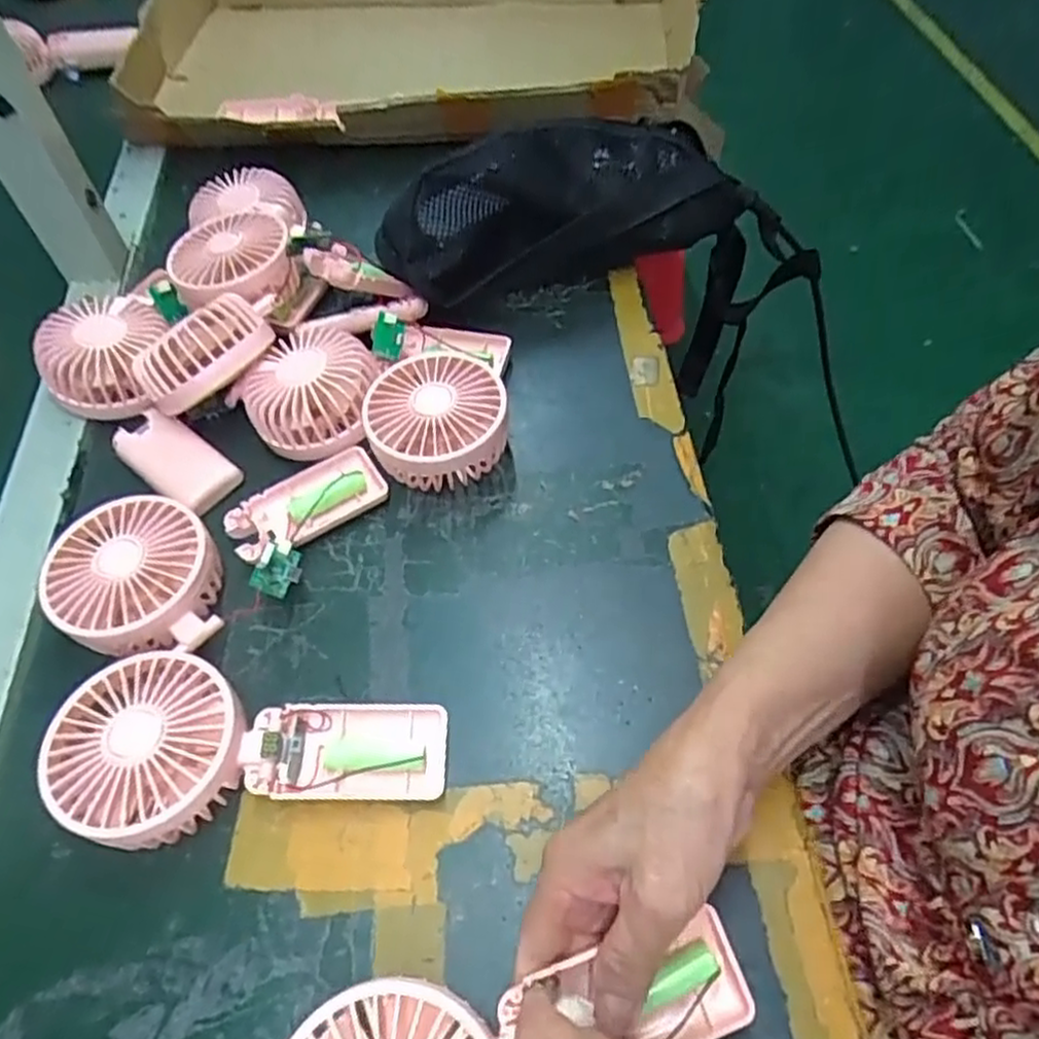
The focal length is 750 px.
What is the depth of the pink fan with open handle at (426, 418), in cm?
47.9
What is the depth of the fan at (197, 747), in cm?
36.1
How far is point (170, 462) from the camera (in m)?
0.471
